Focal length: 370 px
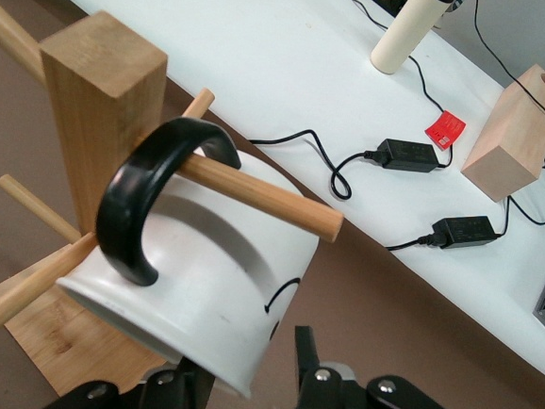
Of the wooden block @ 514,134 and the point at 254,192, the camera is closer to the point at 254,192.
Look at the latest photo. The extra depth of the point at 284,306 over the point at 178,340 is four centimetres.
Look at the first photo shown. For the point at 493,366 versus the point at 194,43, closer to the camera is the point at 493,366.
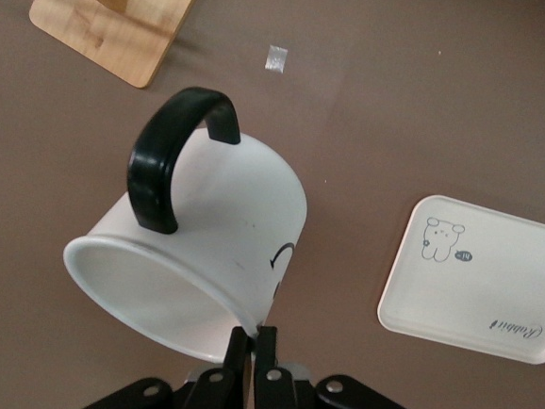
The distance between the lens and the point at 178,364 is fifty-eight centimetres.
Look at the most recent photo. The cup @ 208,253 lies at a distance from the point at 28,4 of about fifty-one centimetres.
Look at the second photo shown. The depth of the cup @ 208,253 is fourteen centimetres.
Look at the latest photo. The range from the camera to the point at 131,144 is fifty centimetres.
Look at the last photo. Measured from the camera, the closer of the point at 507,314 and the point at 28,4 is the point at 28,4.
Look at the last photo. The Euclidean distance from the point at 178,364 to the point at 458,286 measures forty-five centimetres.
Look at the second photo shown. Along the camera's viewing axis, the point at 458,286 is fifty-five centimetres out.
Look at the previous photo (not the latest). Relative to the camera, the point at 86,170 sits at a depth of fourteen centimetres.
